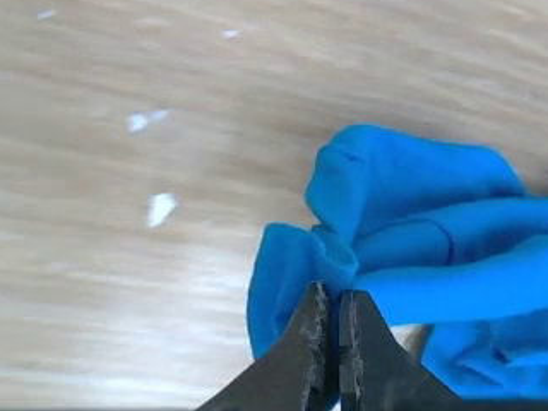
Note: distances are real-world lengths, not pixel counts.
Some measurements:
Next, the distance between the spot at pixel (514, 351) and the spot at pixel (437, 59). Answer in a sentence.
The straight-line distance between the spot at pixel (514, 351) and the spot at pixel (437, 59) is 16.0 centimetres.
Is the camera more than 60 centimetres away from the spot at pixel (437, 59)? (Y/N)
N
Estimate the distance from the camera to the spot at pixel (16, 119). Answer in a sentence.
The camera sees the spot at pixel (16, 119) at a depth of 30.9 centimetres.
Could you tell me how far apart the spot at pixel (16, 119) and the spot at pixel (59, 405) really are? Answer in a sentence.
Measured point to point, the spot at pixel (16, 119) and the spot at pixel (59, 405) are 13.1 centimetres apart.
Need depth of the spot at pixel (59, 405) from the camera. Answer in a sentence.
Seen from the camera, the spot at pixel (59, 405) lies at a depth of 32.0 centimetres.
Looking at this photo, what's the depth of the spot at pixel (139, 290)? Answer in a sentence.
In camera coordinates, the spot at pixel (139, 290) has a depth of 32.5 centimetres.
